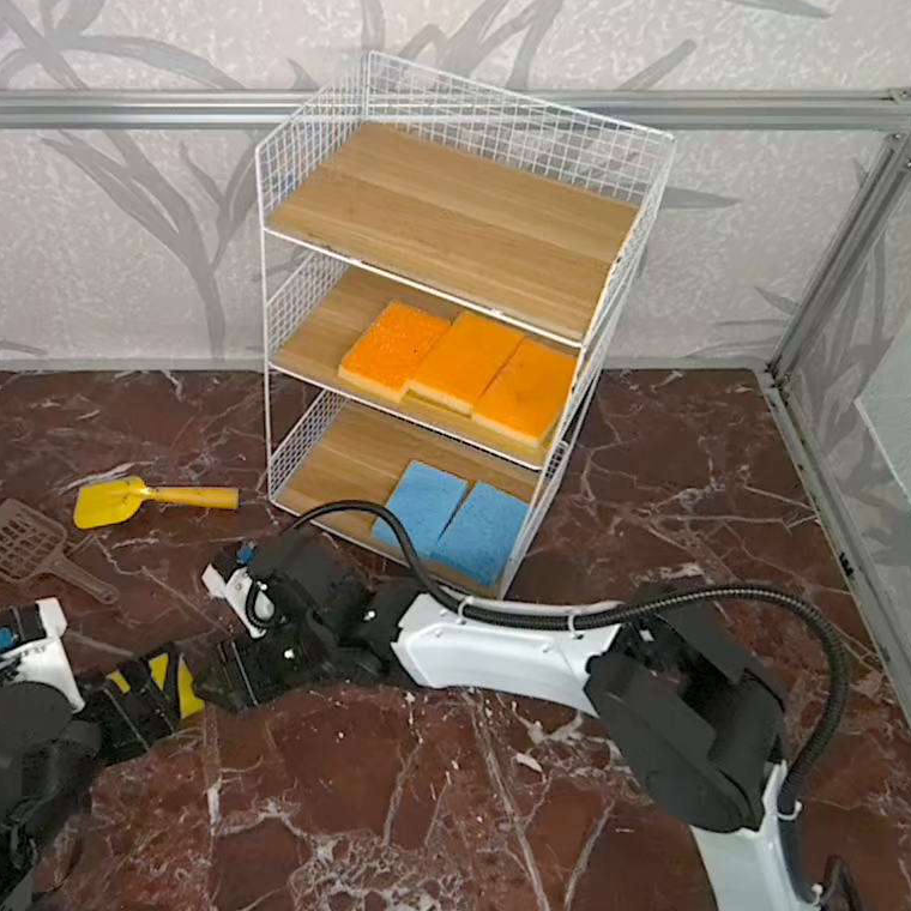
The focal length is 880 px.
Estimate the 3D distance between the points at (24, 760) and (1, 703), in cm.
4.2
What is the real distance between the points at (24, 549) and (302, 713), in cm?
39.1
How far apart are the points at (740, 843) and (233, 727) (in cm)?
50.4
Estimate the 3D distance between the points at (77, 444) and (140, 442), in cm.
8.4
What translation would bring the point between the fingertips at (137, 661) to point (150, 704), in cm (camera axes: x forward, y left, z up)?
-9.3, -3.0, -1.0
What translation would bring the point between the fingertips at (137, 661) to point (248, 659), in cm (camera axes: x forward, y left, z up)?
2.5, -9.5, -0.5
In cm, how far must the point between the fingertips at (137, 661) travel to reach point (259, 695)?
11.3
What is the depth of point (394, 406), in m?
0.860
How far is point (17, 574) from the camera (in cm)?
101.6
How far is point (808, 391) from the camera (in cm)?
125.0
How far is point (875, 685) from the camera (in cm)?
94.3
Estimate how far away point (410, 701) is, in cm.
92.9
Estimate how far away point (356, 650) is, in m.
0.694
